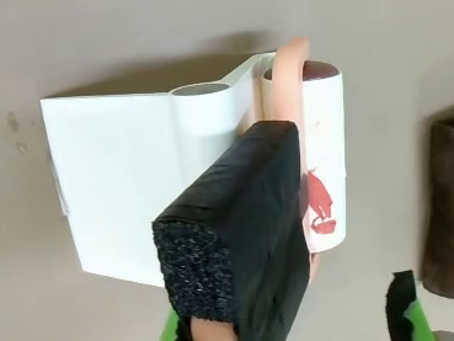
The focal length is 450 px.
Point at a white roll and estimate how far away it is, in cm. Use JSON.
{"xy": [324, 111], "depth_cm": 22.5}
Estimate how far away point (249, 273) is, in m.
0.115
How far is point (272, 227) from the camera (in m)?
0.134
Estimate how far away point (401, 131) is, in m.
0.334
